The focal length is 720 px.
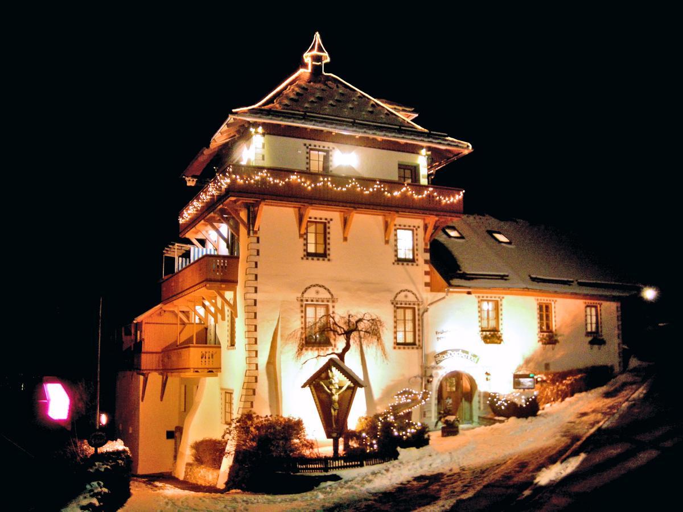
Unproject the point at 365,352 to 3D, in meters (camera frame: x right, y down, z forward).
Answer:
(0.90, 3.69, 27.41)

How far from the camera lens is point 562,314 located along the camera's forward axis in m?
32.8

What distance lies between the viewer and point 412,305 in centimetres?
2877

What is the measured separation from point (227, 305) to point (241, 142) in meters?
6.63

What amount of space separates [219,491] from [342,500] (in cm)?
632

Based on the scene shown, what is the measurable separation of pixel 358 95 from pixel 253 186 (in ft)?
23.1

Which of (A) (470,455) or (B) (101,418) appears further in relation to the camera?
(B) (101,418)

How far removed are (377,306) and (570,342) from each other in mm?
10369

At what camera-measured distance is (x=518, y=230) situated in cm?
3788

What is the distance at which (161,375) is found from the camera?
35.0m

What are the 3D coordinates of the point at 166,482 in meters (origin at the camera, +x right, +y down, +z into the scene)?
(-7.44, 9.64, 30.62)

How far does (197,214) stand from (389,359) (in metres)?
9.94

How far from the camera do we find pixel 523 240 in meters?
36.9

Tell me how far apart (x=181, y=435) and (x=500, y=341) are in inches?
603

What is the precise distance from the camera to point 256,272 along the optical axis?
26.1 meters

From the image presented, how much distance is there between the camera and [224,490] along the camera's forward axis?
2322cm

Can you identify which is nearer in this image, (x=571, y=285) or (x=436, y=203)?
(x=436, y=203)

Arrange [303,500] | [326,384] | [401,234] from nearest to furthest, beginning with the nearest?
[303,500], [326,384], [401,234]

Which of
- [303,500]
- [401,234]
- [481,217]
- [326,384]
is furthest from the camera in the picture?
[481,217]

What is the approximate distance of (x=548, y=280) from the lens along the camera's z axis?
110 feet

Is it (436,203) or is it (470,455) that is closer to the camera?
(470,455)

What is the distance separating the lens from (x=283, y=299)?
26.3 m

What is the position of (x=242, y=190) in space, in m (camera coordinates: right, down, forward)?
(-3.49, -2.30, 25.45)
